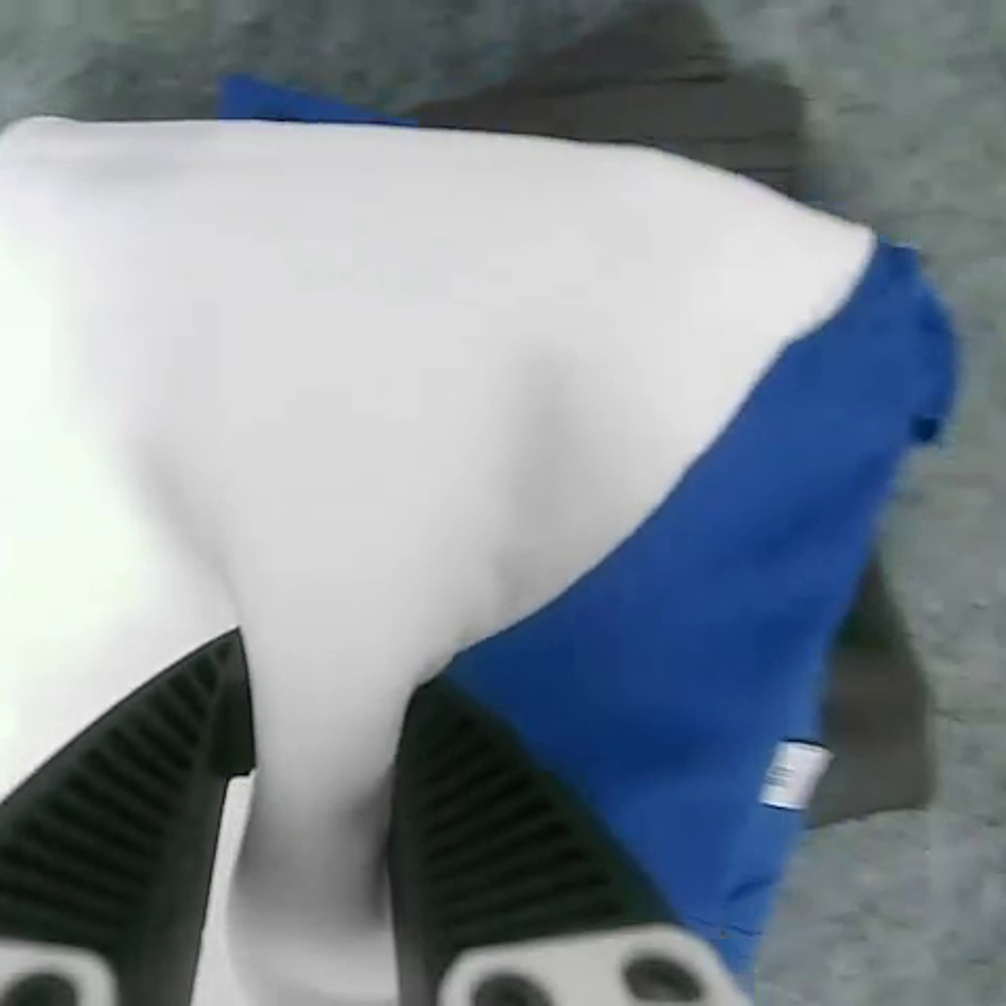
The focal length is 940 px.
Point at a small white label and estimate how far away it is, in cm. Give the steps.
Position in the image: (797, 770)
Endpoints: (780, 808), (807, 744)
Span in the image = sqrt((807 - 780)^2 + (808 - 744)^2) = 69 px
True span ≈ 1.4 cm
Depth = focal length * true span / span in the image = 940 * 1.4 / 69 = 19.1 cm
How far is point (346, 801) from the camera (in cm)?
12.5
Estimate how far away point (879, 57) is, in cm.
21.2
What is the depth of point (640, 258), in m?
0.16
